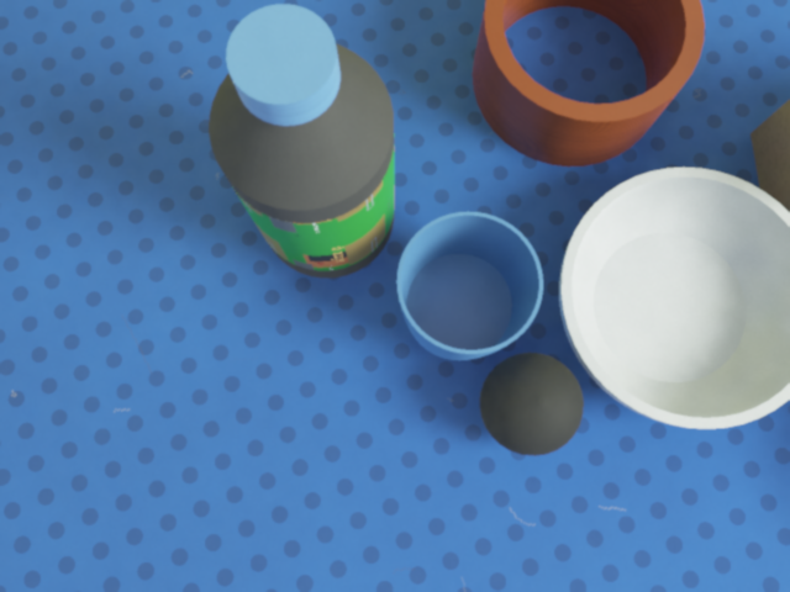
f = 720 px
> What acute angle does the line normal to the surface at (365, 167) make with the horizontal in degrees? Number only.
32
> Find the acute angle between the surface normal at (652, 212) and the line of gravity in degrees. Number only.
46
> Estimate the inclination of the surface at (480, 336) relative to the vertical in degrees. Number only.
90
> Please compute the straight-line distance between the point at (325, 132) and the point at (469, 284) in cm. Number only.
13
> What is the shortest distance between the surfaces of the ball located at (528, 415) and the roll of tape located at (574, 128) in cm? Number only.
9
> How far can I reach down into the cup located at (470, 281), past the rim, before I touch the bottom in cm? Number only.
5
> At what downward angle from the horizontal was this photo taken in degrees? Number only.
78
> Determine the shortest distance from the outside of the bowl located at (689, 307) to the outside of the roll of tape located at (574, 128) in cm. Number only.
2
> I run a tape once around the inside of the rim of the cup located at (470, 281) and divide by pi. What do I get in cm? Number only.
5
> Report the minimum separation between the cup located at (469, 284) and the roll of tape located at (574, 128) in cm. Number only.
5
